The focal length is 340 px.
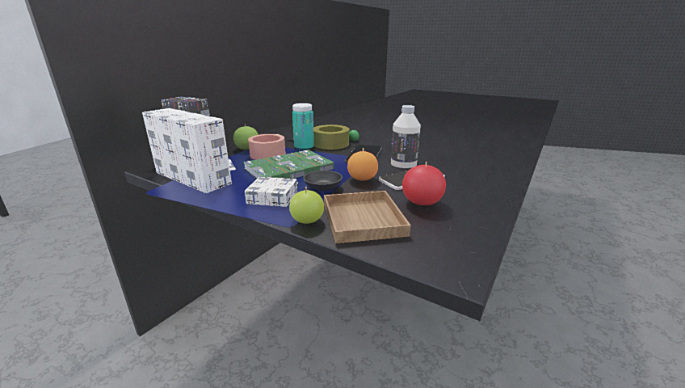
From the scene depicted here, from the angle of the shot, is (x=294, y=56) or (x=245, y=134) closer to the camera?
(x=245, y=134)

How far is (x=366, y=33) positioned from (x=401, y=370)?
5.868 feet

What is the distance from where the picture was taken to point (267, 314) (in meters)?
1.311

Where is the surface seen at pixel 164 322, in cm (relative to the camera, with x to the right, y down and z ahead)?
(-66.9, 48.4, 126.9)

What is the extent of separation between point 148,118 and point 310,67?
104.6 cm

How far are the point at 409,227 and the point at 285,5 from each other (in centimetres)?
127.5

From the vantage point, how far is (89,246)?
5.687 feet

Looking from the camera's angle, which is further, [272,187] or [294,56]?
[294,56]

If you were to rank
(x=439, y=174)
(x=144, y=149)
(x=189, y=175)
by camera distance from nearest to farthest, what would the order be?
(x=439, y=174), (x=189, y=175), (x=144, y=149)

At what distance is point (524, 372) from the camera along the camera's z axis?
1.083 metres

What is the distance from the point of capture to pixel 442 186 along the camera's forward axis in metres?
0.636

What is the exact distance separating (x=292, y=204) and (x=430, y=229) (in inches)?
9.55

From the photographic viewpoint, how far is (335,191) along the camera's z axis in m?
0.733

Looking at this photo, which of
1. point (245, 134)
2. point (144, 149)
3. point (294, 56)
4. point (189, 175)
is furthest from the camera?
point (294, 56)

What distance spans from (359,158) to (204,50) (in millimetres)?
784

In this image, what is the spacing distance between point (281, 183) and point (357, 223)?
196 mm

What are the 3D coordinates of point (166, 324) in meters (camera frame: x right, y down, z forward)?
(-0.656, 0.487, 1.262)

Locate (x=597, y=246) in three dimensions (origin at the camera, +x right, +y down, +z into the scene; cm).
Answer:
(132.0, 27.0, 175.0)

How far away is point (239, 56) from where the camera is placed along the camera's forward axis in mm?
1297

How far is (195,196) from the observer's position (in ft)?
2.321

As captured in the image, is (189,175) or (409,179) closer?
(409,179)

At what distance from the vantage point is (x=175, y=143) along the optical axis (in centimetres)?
72.5

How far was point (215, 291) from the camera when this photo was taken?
142.9cm
